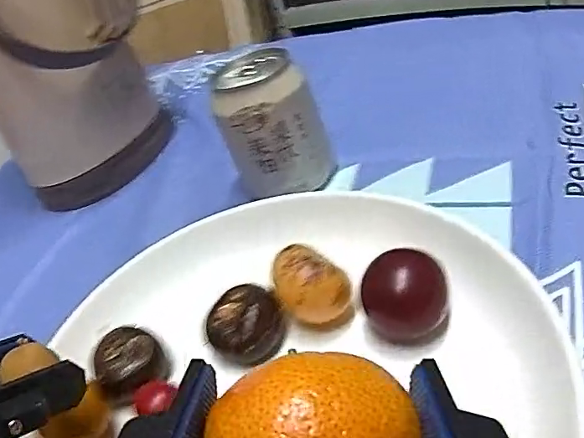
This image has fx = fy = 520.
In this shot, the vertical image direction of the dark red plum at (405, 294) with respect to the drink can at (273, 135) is down.
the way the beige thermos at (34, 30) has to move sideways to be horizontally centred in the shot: right.
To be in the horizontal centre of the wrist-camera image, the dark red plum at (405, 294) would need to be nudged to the left.
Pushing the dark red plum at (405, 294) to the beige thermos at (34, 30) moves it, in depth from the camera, farther
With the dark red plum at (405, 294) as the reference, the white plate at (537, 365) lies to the right in the picture.
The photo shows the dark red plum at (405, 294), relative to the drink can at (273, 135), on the right.
